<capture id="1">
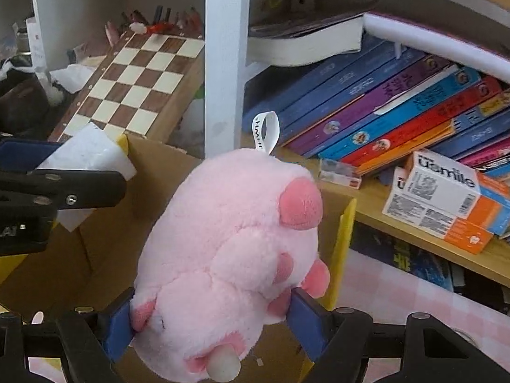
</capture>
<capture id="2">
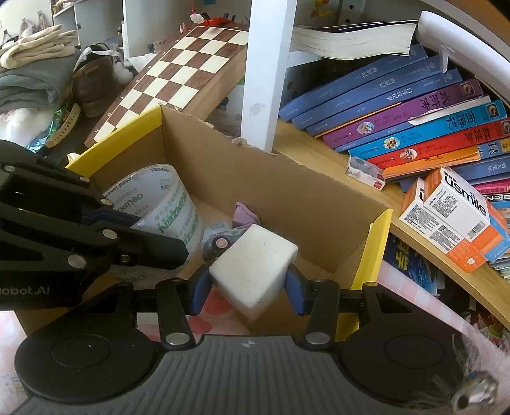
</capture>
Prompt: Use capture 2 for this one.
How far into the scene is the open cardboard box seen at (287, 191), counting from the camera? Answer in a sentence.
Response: The estimated depth of the open cardboard box seen at (287, 191) from the camera is 203mm.

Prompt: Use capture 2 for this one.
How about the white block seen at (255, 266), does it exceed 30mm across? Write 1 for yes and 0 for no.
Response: 1

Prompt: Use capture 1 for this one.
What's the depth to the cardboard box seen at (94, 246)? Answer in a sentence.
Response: The cardboard box seen at (94, 246) appears at a camera distance of 354mm.

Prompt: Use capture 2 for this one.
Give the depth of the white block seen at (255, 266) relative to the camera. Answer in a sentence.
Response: The distance from the camera to the white block seen at (255, 266) comes out to 136mm.

